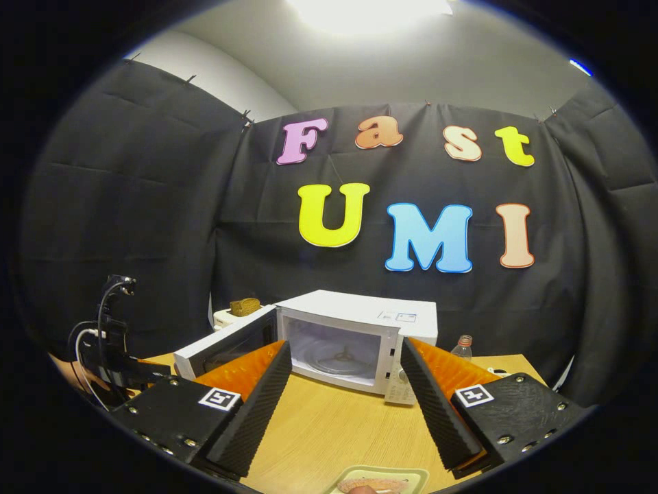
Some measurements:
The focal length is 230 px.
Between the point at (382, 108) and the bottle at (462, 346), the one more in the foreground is the bottle at (462, 346).
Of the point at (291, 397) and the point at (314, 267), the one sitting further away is the point at (314, 267).
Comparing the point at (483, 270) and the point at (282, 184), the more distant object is the point at (282, 184).
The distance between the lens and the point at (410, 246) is 32.1 in.
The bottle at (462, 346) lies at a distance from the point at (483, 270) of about 18.1 in.
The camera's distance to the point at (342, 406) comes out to 14.9 in.
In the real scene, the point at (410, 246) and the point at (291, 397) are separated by 28.1 in, point to point.
